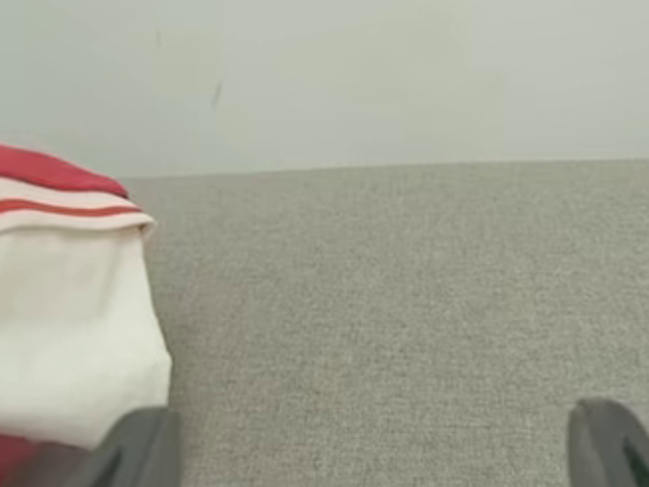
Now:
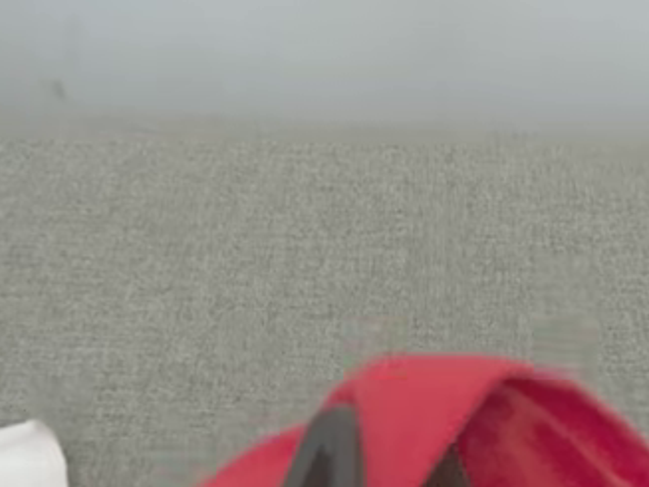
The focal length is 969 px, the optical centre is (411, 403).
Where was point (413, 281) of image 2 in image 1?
[446, 182]
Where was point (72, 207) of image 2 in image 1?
[246, 173]
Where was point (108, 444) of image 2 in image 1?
[285, 227]
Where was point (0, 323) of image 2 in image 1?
[215, 202]
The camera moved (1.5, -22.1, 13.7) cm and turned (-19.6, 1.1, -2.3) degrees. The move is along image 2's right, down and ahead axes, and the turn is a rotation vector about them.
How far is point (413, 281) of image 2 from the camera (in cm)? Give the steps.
In image 1: (446, 182)
Lens distortion: small
Without the rotation = (446, 182) rotated by (19.6, -1.1, 2.3) degrees = (449, -211)
Shift in y = -211 - 281 = -492 px
Pixels from centre = -211 - 403 = -614 px
Depth = (focal length * move down - pixels from centre * move ahead) / shift = (969 * (-22.1) - (-614) * 13.7) / (-492) = (-21414.9 - (-8411.8)) / (-492) = -13003.1 / (-492) = 26.4 cm
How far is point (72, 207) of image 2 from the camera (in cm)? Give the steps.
In image 1: (246, 173)
Lens distortion: small
Without the rotation = (246, 173) rotated by (19.6, -1.1, 2.3) degrees = (217, -235)
Shift in y = -235 - 207 = -442 px
Pixels from centre = -235 - 403 = -638 px
Depth = (focal length * move down - pixels from centre * move ahead) / shift = (969 * (-22.1) - (-638) * 13.7) / (-442) = (-21414.9 - (-8740.6)) / (-442) = -12674.3 / (-442) = 28.7 cm
